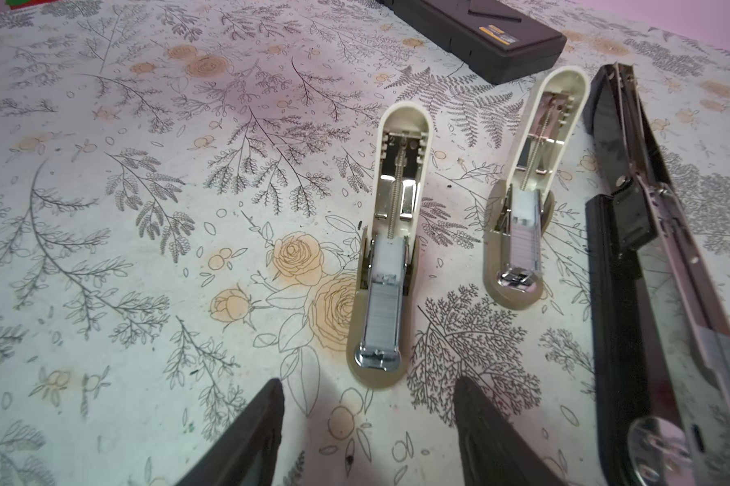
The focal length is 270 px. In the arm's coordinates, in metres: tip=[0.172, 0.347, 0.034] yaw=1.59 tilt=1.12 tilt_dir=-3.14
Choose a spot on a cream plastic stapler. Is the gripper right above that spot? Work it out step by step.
Cream plastic stapler: at (522, 196)
Going straight down, the gripper lands at: (364, 404)
Offset right in the image: about 0.086 m
Offset up in the image: about 0.090 m
Image right, in the arm's axes = (cos(yaw), sin(yaw)) = (cos(1.59), sin(1.59)) = (-0.019, 1.000)
Image up, in the arm's axes = (-sin(yaw), cos(yaw)) = (-1.000, -0.019)
Move = offset right * image right + offset up * image up = 0.086 * (-0.019, 1.000) + 0.090 * (-1.000, -0.019) = (-0.092, 0.084) m
New position = tip + move = (0.172, 0.347) + (-0.092, 0.084) = (0.080, 0.431) m
Length of the move = sqrt((-0.092)^2 + 0.084^2) = 0.125 m
Lined up (within 0.02 m)? 0.125 >= 0.02, so no
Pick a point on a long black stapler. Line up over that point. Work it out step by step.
Long black stapler: at (680, 394)
Going straight down, the gripper lands at: (364, 404)
Offset right in the image: about 0.112 m
Offset up in the image: about -0.001 m
Image right, in the arm's axes = (cos(yaw), sin(yaw)) = (cos(1.59), sin(1.59)) = (-0.019, 1.000)
Image up, in the arm's axes = (-sin(yaw), cos(yaw)) = (-1.000, -0.019)
Move = offset right * image right + offset up * image up = 0.112 * (-0.019, 1.000) + (-0.001) * (-1.000, -0.019) = (-0.001, 0.112) m
New position = tip + move = (0.172, 0.347) + (-0.001, 0.112) = (0.171, 0.459) m
Length of the move = sqrt((-0.001)^2 + 0.112^2) = 0.112 m
Lined up before moving (within 0.02 m)? 0.112 >= 0.02, so no
